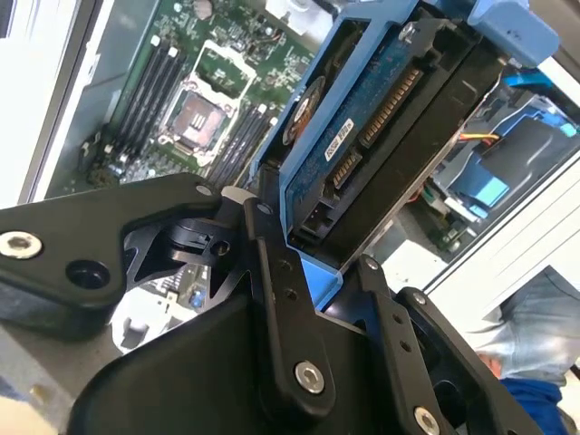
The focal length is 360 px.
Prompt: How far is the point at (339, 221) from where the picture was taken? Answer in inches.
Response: 4.6 inches

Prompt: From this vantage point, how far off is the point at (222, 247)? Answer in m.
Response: 0.111 metres

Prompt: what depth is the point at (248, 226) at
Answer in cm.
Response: 10.4 centimetres

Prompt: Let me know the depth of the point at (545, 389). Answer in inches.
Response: 38.1 inches

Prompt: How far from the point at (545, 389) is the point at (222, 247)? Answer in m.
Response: 1.213 metres

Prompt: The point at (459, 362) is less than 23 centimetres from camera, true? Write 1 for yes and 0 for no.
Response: 1

